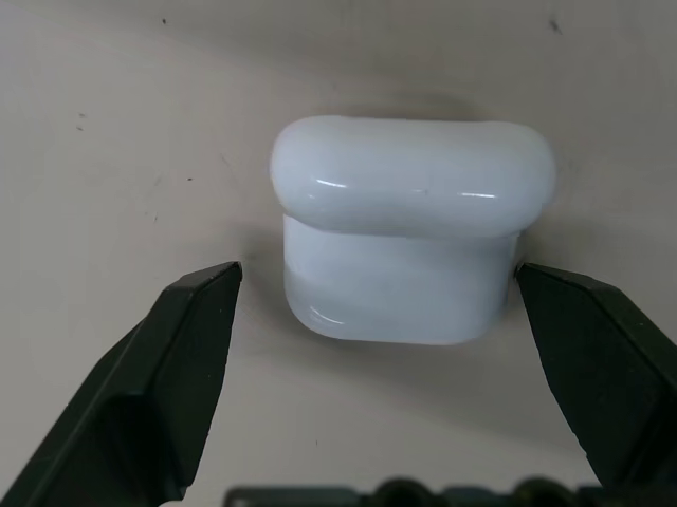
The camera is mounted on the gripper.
[request] How far would I have to move to get from the surface at (418, 95) to the surface at (475, 321) in a straight line?
[reply] ~0.050 meters
[request] distance camera the surface at (404, 104)
[reply] ~0.089 meters
[request] Which is farther away in this picture, the surface at (590, 357) or the surface at (535, 346)?
[reply] the surface at (535, 346)
[request] Work out how far the surface at (261, 208) is from the surface at (281, 23).
[reply] ~0.040 meters
[request] In this picture, how far from the camera is the surface at (418, 95)?
[reply] ~0.088 meters
[request] From where this photo was taken, how far away is the surface at (281, 23)?
[reply] ~0.085 meters
